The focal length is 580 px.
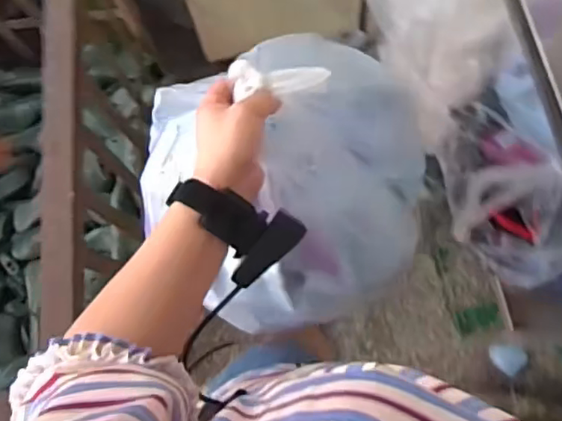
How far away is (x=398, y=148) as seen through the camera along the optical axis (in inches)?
26.48

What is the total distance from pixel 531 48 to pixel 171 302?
22.25 inches

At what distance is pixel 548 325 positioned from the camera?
136.1 cm

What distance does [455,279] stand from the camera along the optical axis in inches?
56.11

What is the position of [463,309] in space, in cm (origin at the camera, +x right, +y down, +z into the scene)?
(44.5, 24.1, 141.7)

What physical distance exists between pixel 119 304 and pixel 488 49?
827 mm

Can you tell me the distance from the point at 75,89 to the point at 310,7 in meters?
0.843

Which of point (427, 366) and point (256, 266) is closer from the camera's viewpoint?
point (256, 266)

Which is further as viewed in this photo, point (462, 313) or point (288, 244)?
point (462, 313)

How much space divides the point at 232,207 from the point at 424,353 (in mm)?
1059

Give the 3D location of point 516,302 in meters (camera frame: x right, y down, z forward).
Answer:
(0.412, 0.162, 1.019)

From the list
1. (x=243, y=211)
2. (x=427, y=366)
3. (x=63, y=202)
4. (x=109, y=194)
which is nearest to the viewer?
(x=243, y=211)

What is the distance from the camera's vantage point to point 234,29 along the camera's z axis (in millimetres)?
1415

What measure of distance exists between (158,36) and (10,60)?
0.350 m

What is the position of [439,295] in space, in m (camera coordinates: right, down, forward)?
(0.387, 0.208, 1.426)

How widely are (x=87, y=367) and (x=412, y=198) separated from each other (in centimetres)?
45.3

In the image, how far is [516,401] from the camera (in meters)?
1.175

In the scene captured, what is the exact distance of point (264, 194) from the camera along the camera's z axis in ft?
1.754

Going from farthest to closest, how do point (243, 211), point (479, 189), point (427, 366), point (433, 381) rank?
point (427, 366)
point (479, 189)
point (243, 211)
point (433, 381)

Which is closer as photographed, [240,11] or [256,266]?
[256,266]

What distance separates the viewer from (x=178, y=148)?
57.2cm

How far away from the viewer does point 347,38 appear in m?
1.514

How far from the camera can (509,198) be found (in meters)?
0.880
